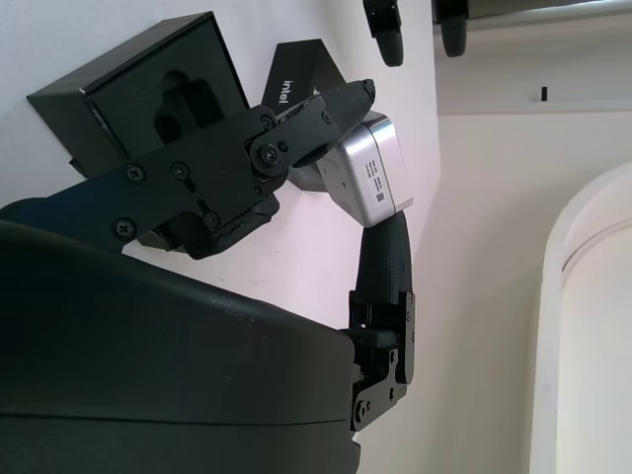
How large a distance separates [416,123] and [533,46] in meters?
1.060

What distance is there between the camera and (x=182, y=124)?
0.600ft

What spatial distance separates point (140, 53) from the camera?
161 mm

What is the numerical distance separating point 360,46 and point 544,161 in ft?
2.794

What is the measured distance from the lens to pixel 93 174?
0.180m

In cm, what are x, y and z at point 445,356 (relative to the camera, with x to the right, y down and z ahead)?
(27.6, 27.0, 87.6)

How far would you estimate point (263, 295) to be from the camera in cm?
34.7

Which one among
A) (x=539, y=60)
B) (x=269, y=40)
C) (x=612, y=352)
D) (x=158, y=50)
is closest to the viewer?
(x=158, y=50)

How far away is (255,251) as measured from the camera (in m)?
0.325

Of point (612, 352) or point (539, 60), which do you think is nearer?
point (612, 352)

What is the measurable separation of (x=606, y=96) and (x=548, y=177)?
0.374 m

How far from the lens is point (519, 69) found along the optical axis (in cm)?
137.4

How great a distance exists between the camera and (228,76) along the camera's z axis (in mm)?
206

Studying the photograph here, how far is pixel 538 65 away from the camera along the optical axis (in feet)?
4.450

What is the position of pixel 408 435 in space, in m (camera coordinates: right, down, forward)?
(0.175, 0.411, 0.801)

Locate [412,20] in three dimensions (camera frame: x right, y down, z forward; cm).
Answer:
(14.6, -36.0, 63.7)

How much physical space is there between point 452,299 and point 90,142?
907mm

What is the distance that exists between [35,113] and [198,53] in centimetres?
7.6

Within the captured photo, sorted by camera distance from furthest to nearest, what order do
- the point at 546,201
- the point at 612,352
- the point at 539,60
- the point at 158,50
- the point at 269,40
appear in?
the point at 539,60 → the point at 546,201 → the point at 612,352 → the point at 269,40 → the point at 158,50

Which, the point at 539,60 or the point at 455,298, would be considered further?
the point at 539,60

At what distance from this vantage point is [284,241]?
36.5cm

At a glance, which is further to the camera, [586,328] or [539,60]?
[539,60]

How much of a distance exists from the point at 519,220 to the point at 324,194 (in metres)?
0.787
